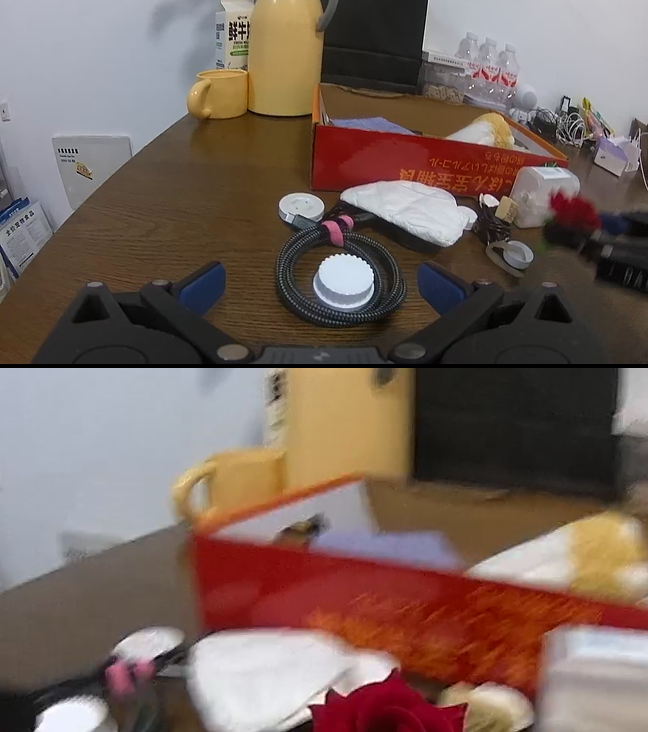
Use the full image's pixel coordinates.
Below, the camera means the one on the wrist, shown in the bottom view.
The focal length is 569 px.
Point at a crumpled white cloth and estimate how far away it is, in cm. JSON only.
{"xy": [279, 680], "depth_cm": 26.2}
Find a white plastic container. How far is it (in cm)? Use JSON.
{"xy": [641, 707], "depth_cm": 20.6}
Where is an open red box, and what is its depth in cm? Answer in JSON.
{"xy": [478, 615], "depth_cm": 26.9}
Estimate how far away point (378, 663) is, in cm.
29.1
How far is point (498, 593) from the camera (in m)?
0.259
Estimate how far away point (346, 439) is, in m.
0.551
